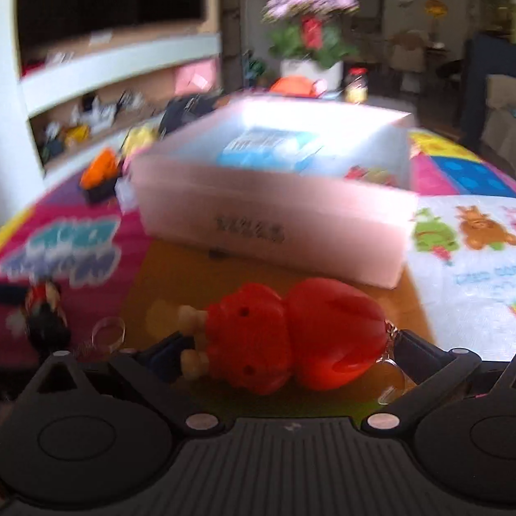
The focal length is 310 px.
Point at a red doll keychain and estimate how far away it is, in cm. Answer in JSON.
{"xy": [321, 334], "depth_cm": 10.2}
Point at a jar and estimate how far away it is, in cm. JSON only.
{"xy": [356, 81], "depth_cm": 109.8}
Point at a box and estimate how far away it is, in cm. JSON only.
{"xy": [301, 183], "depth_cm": 16.4}
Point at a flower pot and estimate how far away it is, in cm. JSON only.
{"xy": [305, 68], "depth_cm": 105.4}
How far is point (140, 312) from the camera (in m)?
0.175
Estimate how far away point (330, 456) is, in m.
0.046
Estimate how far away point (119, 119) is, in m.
1.664
